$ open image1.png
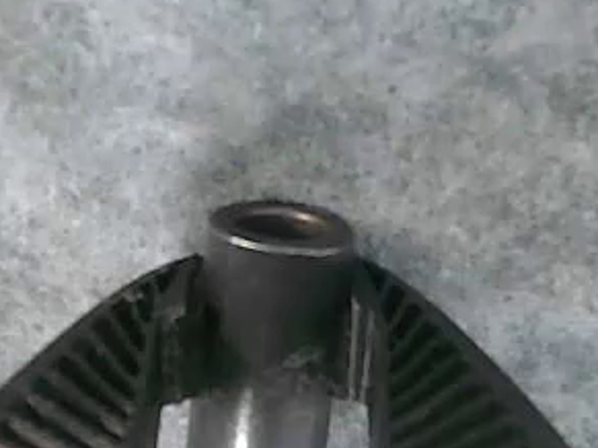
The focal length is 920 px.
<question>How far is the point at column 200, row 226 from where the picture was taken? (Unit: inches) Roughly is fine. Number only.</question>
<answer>5</answer>
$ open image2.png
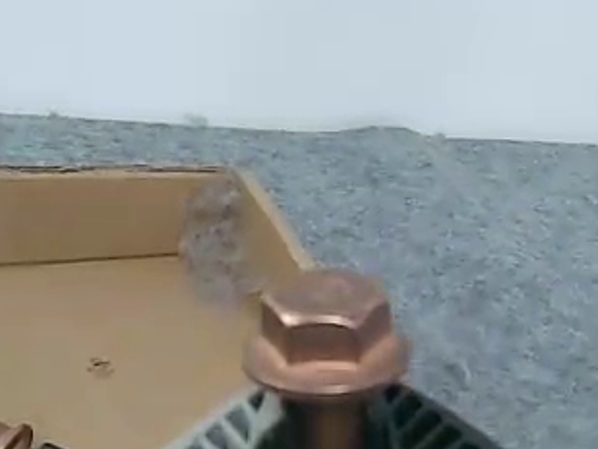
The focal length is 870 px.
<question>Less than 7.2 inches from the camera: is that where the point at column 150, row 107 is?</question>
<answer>no</answer>
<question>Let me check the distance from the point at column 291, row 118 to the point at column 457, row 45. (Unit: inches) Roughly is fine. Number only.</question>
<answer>4</answer>
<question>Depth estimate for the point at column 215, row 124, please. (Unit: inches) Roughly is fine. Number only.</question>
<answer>19</answer>
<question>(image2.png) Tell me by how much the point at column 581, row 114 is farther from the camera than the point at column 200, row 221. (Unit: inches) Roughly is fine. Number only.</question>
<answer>8</answer>
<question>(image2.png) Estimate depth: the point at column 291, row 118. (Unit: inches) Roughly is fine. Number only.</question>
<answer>19</answer>
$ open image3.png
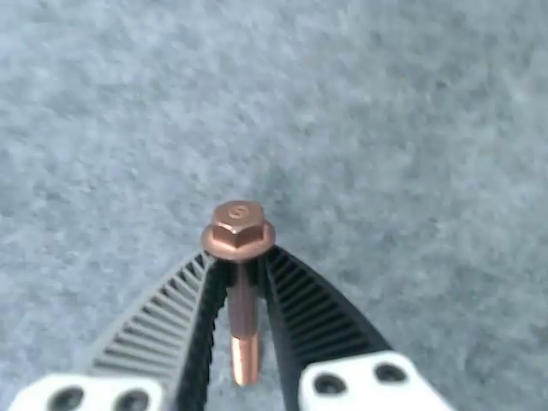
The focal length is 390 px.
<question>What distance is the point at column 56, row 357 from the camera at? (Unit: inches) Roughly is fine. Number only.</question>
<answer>6</answer>
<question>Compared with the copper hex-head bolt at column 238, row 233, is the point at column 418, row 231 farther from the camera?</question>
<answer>yes</answer>
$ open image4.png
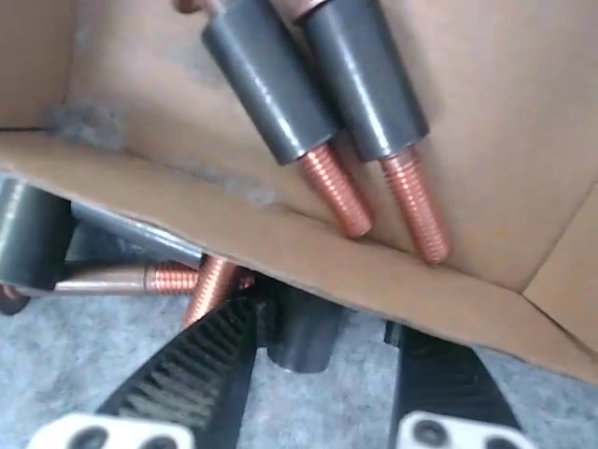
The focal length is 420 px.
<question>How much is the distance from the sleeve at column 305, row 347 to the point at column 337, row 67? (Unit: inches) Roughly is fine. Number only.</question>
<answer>3</answer>
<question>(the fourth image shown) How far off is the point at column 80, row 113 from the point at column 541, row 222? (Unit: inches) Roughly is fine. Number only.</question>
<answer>5</answer>
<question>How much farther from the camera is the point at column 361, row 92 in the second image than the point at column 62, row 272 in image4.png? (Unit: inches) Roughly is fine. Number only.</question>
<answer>15</answer>
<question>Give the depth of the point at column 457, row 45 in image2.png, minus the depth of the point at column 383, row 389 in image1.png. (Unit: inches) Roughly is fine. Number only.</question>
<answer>15</answer>
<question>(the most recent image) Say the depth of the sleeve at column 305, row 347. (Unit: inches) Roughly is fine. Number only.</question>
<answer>4</answer>
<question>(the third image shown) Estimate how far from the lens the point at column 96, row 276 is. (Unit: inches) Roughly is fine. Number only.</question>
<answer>6</answer>
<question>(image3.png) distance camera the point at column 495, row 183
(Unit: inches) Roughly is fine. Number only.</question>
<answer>6</answer>
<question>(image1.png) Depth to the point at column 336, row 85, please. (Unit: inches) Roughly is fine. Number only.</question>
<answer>4</answer>
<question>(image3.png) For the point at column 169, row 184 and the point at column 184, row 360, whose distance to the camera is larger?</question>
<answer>point at column 169, row 184</answer>
